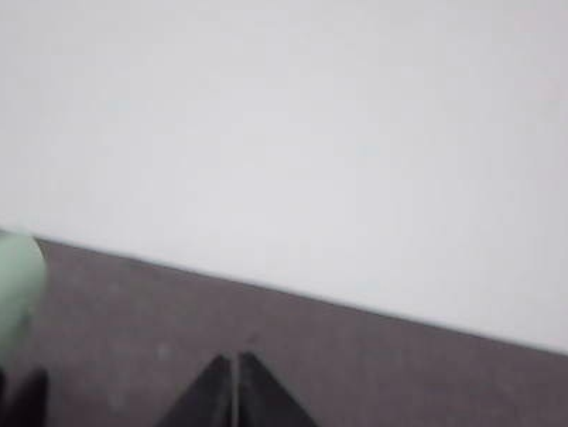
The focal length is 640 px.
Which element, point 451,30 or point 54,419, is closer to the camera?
point 54,419

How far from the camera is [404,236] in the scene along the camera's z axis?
2.498ft

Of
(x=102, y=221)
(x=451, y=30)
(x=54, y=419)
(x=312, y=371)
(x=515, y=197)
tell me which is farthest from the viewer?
(x=102, y=221)

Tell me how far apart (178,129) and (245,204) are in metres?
0.118

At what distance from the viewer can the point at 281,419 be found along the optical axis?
0.097m

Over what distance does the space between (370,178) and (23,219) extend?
1.434 feet

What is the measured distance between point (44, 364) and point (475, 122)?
50.6cm

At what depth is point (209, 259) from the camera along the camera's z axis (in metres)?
0.791

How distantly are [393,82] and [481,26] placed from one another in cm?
10.1

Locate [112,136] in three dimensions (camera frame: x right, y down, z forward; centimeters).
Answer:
(-20.4, -9.2, 74.7)

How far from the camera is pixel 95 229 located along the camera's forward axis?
79.0 centimetres

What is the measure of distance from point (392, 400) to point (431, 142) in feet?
0.930

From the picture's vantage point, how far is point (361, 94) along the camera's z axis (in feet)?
2.332

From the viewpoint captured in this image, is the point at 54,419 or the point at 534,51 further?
the point at 534,51

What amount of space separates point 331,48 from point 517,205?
0.272 meters

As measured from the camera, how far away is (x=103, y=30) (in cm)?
70.6

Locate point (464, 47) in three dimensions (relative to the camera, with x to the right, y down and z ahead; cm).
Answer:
(18.7, -17.3, 68.9)

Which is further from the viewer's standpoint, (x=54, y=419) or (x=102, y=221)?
(x=102, y=221)

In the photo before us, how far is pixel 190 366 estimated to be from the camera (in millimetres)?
604

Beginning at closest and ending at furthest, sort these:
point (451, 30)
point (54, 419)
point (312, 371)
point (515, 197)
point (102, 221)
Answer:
point (54, 419) → point (312, 371) → point (451, 30) → point (515, 197) → point (102, 221)

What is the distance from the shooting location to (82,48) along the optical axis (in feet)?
2.345

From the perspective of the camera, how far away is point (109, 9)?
69.8 centimetres

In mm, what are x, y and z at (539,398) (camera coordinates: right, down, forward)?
(262, 191, 684)
